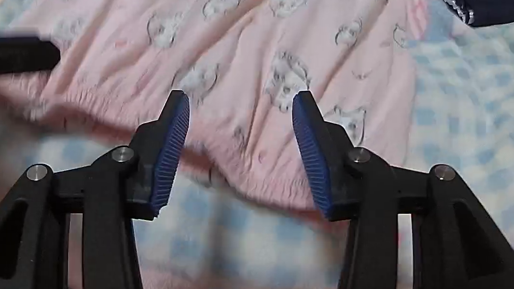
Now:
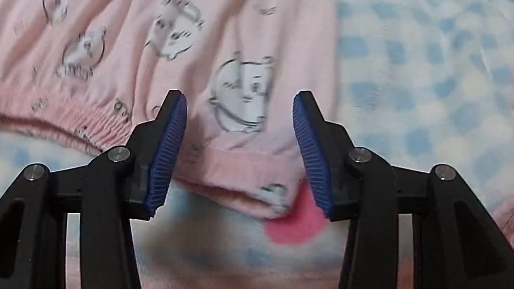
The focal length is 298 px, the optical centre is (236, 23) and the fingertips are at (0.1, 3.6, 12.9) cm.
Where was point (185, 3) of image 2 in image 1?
[295, 60]
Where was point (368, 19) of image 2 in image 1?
[436, 95]
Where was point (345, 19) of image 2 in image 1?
[419, 92]
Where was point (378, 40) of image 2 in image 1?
[443, 113]
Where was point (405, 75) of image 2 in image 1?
[458, 143]
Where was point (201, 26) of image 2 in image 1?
[310, 83]
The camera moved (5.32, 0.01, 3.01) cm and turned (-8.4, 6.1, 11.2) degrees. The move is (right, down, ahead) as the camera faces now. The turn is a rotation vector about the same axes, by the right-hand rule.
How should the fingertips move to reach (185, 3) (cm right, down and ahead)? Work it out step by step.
In image 1: (295, 60)
Lens distortion: small
Corrected for the turn = (295, 60) rotated by (8.4, -6.1, -11.2) degrees = (264, 7)
Shift in x = 264 − 185 = 79 px
Pixels from centre = 264 − 236 = 28 px
Depth = (focal length × move right − pixels from centre × move ahead) / shift = (298 × 5.32 − 28 × 3.01) / 79 = (1585.36 − 84.28) / 79 = 1501.08 / 79 = 19.0 cm
Right of the camera = (x − centre x) × depth / focal length = (185 − 236) × 19.0 / 298 = -3.3 cm
Down from the camera = (y − centre y) × depth / focal length = (3 − 23) × 19.0 / 298 = -1.3 cm
From the fingertips = (right, down, depth) − fingertips = (-3.3, -1.3, 19.0) − (0.1, 3.6, 12.9) = (-3.4, -4.9, 6.1) cm
Between the fingers? no
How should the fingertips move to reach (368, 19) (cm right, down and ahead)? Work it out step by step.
In image 1: (436, 95)
Lens distortion: too large to triangulate
Depth by eye ≈ 16.9 cm
Right of the camera ≈ 8.0 cm
Down from the camera ≈ -0.3 cm
From the fingertips = (right, down, depth) − fingertips = (8.0, -0.3, 16.9) − (0.1, 3.6, 12.9) = (7.9, -3.9, 4.0) cm
Between the fingers? no
